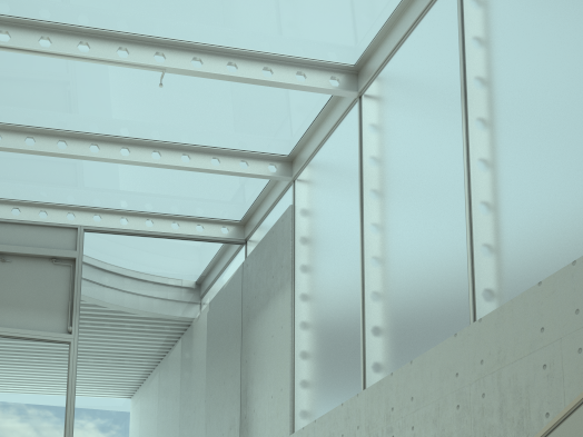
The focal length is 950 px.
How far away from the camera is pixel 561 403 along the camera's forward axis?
4.87 m

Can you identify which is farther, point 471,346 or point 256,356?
point 256,356

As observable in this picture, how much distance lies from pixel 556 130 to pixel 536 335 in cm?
114

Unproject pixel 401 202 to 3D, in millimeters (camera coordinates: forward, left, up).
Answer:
(7344, -822, 97)

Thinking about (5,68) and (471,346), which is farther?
(5,68)

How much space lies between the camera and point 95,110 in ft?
29.4

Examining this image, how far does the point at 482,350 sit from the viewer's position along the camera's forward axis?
5732 mm

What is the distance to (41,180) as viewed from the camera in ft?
33.6

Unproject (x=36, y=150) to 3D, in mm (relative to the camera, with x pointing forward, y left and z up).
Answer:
(9165, 2395, 610)

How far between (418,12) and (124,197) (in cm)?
441

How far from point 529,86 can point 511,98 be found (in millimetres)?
190

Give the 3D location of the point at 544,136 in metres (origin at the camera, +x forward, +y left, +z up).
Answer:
(5.60, -1.42, 0.44)

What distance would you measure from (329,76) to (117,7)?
6.26 ft

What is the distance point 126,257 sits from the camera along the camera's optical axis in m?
10.9

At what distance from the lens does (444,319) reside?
634 cm

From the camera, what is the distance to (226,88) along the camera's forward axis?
8.75 metres

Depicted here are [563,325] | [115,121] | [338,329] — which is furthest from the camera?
[115,121]

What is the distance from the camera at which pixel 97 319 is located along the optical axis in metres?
10.5

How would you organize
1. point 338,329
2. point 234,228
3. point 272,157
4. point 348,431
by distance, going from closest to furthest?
point 348,431, point 338,329, point 272,157, point 234,228

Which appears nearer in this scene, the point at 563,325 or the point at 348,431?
the point at 563,325

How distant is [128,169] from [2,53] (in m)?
2.28

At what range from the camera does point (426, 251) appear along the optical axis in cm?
678

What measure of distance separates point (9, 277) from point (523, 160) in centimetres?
648
